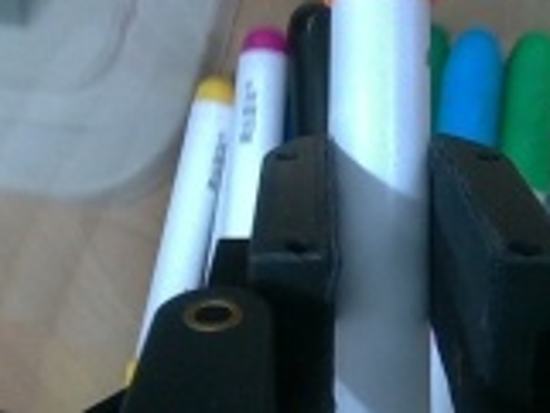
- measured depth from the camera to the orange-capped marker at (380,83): 9.4 centimetres
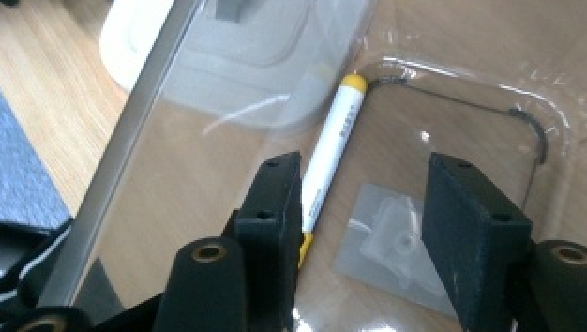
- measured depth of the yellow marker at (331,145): 21.9 centimetres
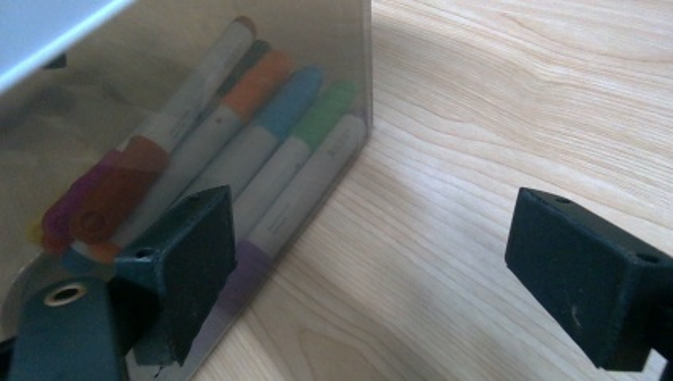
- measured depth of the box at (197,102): 9.9 centimetres
